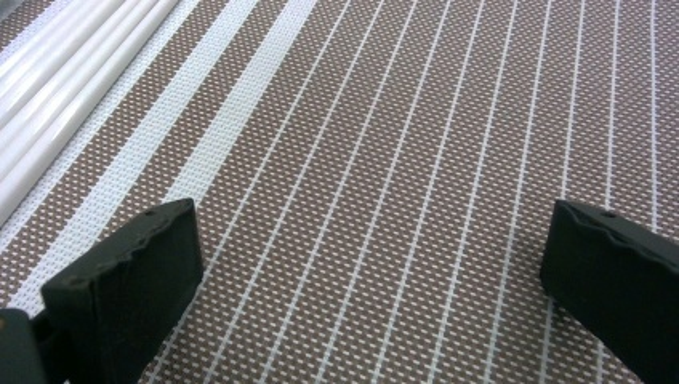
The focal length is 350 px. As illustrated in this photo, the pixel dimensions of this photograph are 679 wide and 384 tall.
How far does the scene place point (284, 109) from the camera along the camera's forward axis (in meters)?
0.117

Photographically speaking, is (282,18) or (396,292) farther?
(282,18)

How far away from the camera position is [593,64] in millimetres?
125

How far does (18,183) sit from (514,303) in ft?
0.484

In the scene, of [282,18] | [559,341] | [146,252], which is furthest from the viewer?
[282,18]

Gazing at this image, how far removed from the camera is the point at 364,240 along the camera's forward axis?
98mm

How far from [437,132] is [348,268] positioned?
53mm

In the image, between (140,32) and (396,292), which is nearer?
(396,292)

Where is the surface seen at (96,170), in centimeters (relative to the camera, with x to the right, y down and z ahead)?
(-7.6, -0.7, 10.8)

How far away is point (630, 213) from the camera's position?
10.1cm

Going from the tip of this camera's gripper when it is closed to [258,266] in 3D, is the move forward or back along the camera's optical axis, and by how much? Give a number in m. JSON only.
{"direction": "back", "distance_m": 0.017}

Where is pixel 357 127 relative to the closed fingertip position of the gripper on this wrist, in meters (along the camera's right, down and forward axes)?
(-0.003, -0.028, 0.002)

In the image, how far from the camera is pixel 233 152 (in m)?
0.110

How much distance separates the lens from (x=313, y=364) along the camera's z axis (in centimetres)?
8.5

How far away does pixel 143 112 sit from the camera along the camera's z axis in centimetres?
11.7

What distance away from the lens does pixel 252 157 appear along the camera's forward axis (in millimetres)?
110

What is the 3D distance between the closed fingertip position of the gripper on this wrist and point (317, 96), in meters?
0.043

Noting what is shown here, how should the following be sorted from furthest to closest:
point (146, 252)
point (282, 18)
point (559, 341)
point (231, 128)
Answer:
point (282, 18)
point (231, 128)
point (559, 341)
point (146, 252)

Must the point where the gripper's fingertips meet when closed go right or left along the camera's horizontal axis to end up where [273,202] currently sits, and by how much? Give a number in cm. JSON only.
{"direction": "left", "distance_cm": 2.8}

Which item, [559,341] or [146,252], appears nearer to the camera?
[146,252]

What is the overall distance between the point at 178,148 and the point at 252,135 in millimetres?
24

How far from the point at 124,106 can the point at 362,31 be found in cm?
9.0

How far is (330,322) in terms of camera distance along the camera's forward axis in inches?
3.51

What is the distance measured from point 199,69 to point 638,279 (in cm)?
13.5

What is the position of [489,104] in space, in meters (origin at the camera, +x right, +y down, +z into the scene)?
(0.051, -0.029, 0.118)

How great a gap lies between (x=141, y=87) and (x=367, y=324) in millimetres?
109

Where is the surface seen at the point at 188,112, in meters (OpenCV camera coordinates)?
(-0.051, -0.027, 0.117)
